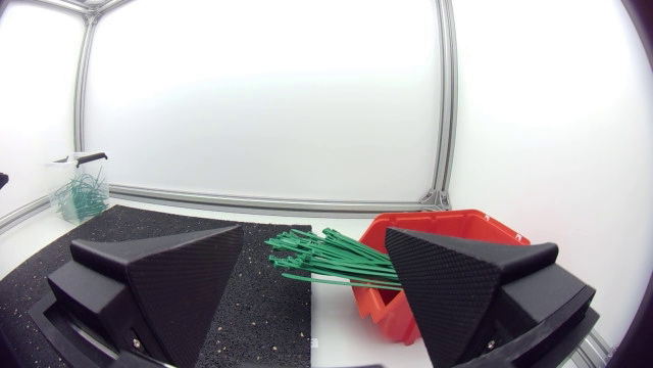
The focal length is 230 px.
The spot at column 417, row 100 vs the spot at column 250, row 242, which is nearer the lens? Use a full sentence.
Weighing the spot at column 417, row 100 against the spot at column 250, row 242 for camera distance, the nearer is the spot at column 250, row 242.
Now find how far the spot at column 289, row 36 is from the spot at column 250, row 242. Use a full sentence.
The real-world distance between the spot at column 250, row 242 and the spot at column 289, row 36 is approximately 519 mm.
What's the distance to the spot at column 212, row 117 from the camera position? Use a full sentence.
From the lens, the spot at column 212, row 117 is about 588 mm away.
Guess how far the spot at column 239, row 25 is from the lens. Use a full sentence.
Looking through the camera, the spot at column 239, row 25 is about 528 mm away.
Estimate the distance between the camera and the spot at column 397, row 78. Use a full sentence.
The depth of the spot at column 397, row 78 is 575 mm.
